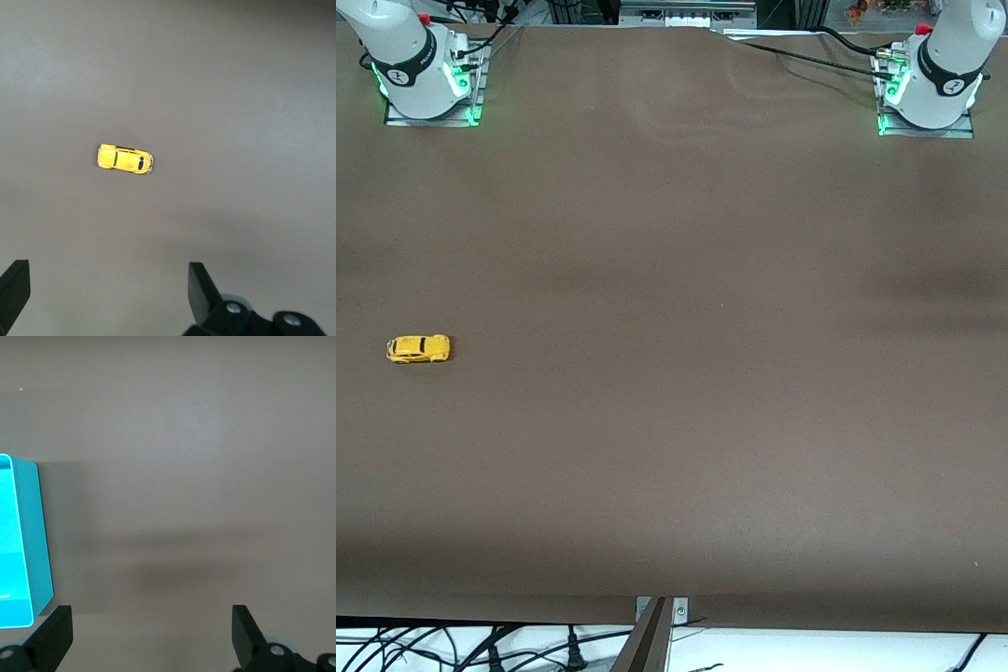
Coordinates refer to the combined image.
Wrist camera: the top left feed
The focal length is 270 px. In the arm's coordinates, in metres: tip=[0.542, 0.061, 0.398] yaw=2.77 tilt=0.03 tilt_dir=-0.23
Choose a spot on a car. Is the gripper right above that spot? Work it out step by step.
Car: at (124, 159)
Going straight down, the gripper lands at: (127, 174)
Error right in the image ≈ -0.005 m
Error up in the image ≈ 0.036 m
Image right, in the arm's axes = (cos(yaw), sin(yaw)) = (cos(2.77), sin(2.77)) = (-0.932, 0.363)
Image up, in the arm's axes = (-sin(yaw), cos(yaw)) = (-0.363, -0.932)
Move = error right × image right + error up × image up = -0.005 × (-0.932, 0.363) + 0.036 × (-0.363, -0.932) = (-0.008, -0.035) m
Goal = tip + move = (0.542, 0.061) + (-0.008, -0.035) = (0.534, 0.026) m
Distance to move = √((-0.008)² + (-0.035)²) = 0.036 m
Lined up (within 0.02 m)? 0.036 ≥ 0.02, so no
